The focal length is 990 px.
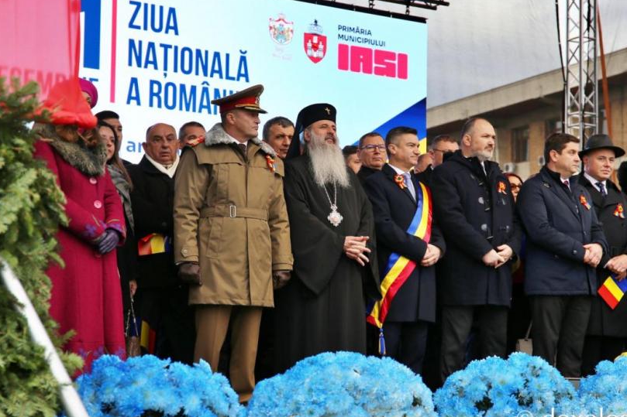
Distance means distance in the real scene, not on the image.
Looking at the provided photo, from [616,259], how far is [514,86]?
7046 mm

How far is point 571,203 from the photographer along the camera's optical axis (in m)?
6.72

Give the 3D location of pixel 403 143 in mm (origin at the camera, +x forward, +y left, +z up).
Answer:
(6413, -582, 422)

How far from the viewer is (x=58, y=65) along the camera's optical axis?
10.8 ft

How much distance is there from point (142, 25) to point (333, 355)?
6949 millimetres

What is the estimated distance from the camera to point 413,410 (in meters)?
3.91

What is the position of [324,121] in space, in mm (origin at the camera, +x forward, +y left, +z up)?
(6166, -68, 545)

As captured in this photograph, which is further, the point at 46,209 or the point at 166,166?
the point at 166,166

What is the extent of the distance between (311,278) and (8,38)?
2.80m

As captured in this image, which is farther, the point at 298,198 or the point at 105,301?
the point at 298,198

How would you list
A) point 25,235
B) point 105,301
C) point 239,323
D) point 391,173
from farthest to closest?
point 391,173
point 239,323
point 105,301
point 25,235

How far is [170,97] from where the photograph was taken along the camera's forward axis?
10.3 metres

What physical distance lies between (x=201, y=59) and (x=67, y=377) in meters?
7.97

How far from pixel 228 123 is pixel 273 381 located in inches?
82.3

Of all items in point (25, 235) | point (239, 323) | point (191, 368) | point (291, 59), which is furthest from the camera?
point (291, 59)

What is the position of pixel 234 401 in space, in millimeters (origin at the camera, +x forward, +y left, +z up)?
(3713, 295, -723)

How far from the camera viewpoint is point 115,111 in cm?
997

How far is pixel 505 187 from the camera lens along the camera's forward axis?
6611 millimetres

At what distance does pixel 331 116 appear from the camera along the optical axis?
20.4 feet

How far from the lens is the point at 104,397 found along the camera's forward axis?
3446 millimetres

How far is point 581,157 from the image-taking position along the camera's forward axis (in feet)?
24.0

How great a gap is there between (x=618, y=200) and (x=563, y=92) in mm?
3949

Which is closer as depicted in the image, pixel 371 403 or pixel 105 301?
pixel 371 403
